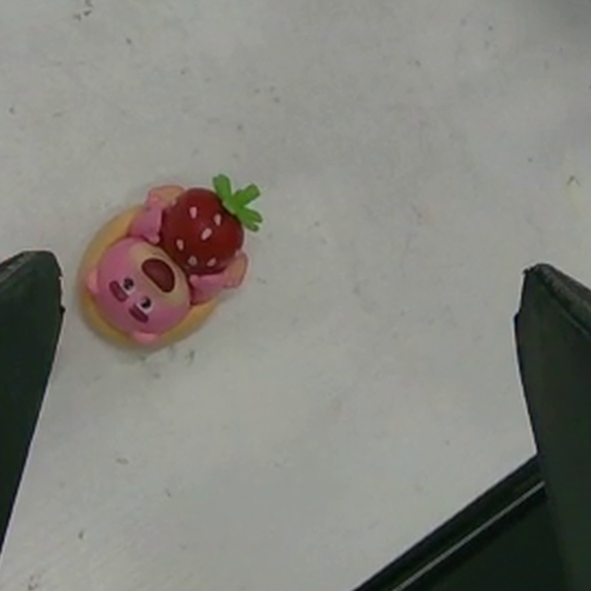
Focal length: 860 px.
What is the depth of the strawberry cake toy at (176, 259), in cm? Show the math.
Actual size: about 4.8 cm
Endpoints: (127, 210), (216, 299)
Size in pixels = sqrt((216 - 127)^2 + (299 - 210)^2) = 126 px
Distance from the camera = focal length * actual size / size in pixels = 860 * 4.8 / 126 = 32.8 cm
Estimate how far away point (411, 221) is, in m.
0.405
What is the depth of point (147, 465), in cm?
32.3
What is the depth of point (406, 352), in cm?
38.5
